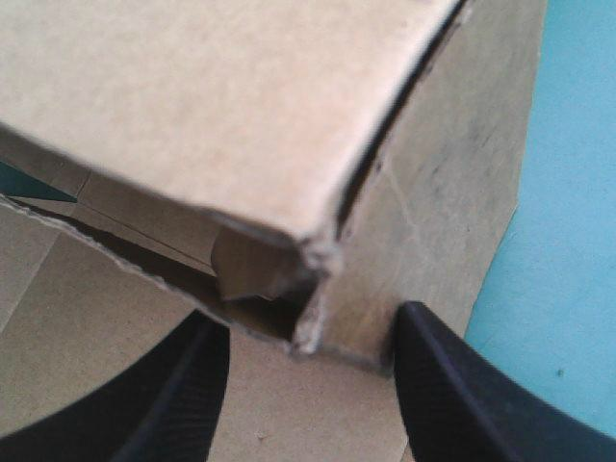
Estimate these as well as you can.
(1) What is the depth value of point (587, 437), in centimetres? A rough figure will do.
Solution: 7 cm from the camera.
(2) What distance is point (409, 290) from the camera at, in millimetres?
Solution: Looks like 118 mm.
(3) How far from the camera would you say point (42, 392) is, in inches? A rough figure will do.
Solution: It's 12 in away.
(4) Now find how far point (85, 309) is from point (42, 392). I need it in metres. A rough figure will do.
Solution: Best guess: 0.05 m.
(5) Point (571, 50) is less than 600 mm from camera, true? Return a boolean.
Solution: True
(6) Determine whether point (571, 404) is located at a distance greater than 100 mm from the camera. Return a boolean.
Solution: True
